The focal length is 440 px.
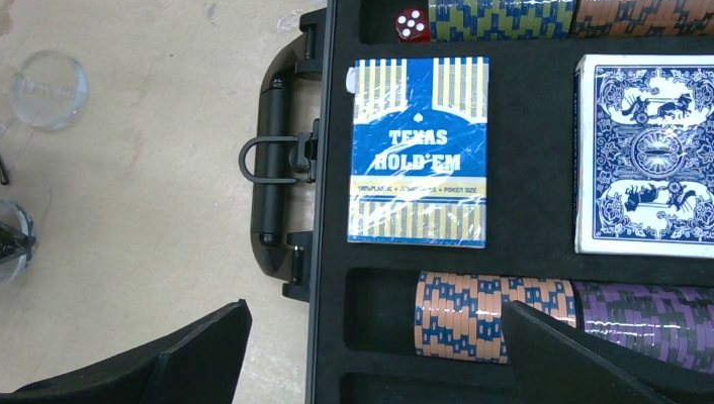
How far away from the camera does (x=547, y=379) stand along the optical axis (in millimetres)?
105

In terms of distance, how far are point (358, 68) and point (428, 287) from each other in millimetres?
112

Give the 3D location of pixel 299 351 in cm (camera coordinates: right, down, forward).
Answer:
(-3.6, 9.4, 27.8)

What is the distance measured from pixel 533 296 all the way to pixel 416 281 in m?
0.06

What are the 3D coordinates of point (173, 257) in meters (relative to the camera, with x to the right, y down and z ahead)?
(-0.124, 0.037, 0.305)

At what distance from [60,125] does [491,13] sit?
31.4cm

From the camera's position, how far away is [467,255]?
20.7 cm

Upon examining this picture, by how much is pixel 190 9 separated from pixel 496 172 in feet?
0.81

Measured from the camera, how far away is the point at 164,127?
0.32 m

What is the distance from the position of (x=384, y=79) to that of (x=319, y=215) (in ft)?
0.25

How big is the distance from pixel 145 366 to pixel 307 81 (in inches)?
8.74

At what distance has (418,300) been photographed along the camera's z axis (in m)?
0.20

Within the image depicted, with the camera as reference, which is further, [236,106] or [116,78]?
[116,78]

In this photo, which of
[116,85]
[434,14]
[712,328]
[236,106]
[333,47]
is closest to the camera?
[712,328]

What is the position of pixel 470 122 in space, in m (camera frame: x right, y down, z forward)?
(0.054, -0.037, 0.203)

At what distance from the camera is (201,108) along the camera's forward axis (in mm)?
309

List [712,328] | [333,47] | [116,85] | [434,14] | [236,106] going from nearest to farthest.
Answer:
[712,328], [434,14], [333,47], [236,106], [116,85]

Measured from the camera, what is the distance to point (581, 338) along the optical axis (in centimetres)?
9.7

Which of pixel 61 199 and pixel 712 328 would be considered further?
pixel 61 199

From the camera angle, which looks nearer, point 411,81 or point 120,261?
point 411,81

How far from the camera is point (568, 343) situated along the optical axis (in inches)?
3.68

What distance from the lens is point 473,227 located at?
7.84 inches

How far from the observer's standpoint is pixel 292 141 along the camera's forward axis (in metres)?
0.26
